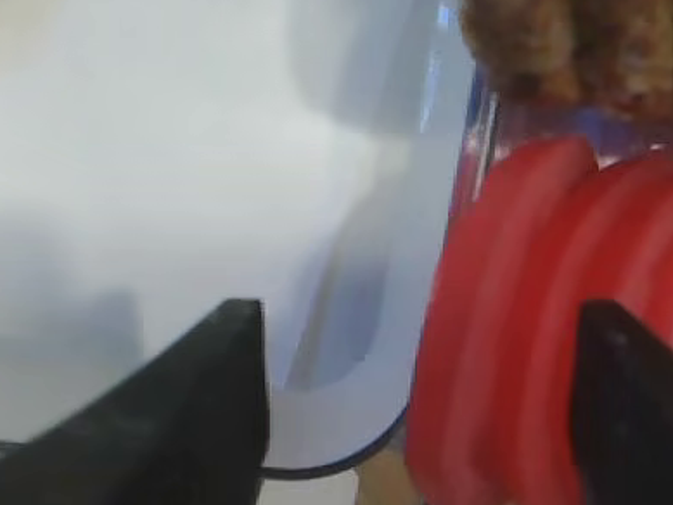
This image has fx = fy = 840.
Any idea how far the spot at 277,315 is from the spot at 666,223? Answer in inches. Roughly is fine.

~4 inches

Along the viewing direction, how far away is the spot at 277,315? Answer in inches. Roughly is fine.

~8 inches

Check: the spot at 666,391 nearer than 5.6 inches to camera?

Yes

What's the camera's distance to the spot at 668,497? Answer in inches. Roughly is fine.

~3 inches

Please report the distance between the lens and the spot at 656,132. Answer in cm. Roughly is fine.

~17 centimetres

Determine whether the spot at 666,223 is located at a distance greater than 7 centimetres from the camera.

Yes

